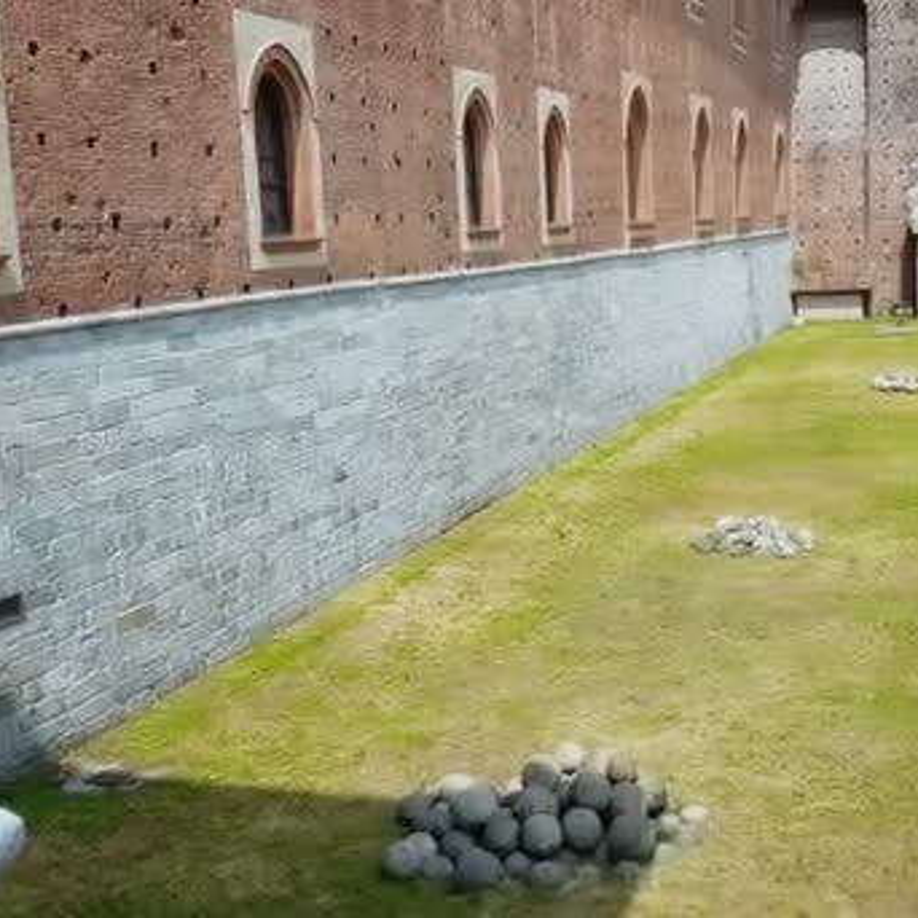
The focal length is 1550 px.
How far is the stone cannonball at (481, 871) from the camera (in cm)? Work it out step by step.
Edges: (452, 869), (504, 869)
Real size ≈ 26.3 cm
Apparent size = 504 - 452 = 52 px
Distance = focal length · real size / apparent size = 1550 · 26.3 / 52 = 783.9 cm
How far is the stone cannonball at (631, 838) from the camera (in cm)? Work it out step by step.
Edges: (605, 838), (656, 838)
Real size ≈ 26.5 cm
Apparent size = 656 - 605 = 51 px
Distance = focal length · real size / apparent size = 1550 · 26.5 / 51 = 805.4 cm
